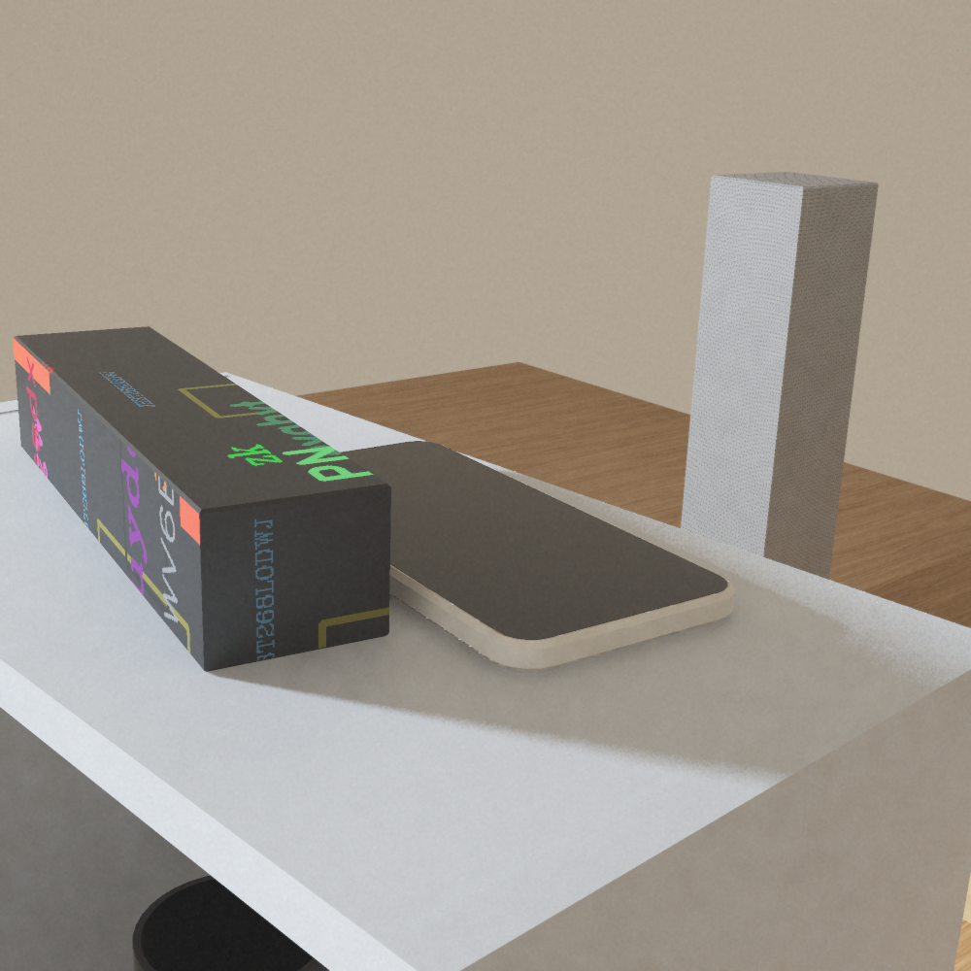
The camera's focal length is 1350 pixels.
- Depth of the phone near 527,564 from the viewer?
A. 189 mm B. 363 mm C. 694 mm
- B.
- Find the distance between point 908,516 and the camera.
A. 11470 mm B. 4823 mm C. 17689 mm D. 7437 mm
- B.
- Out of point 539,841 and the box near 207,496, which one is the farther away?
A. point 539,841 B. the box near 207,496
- B.
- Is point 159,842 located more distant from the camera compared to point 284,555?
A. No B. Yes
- B.
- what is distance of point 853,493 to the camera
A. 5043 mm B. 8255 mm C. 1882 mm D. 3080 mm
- A.
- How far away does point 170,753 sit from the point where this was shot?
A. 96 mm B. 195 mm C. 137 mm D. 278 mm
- D.
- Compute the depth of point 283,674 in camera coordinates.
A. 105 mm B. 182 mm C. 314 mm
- C.
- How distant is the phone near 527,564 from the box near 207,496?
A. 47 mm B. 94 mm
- B.
